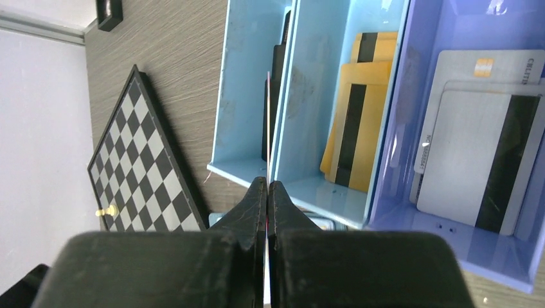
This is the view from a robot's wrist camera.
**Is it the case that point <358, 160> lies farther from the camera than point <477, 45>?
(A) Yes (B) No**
(A) Yes

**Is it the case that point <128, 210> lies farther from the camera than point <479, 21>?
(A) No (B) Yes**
(B) Yes

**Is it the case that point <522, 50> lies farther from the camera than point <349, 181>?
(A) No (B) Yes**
(A) No

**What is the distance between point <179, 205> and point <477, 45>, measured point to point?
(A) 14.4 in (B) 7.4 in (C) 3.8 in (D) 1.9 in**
(A) 14.4 in

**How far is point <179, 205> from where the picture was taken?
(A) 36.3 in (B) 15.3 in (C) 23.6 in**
(B) 15.3 in

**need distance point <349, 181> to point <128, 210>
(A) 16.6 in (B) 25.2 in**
(A) 16.6 in

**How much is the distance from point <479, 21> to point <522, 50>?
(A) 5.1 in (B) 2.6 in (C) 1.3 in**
(C) 1.3 in

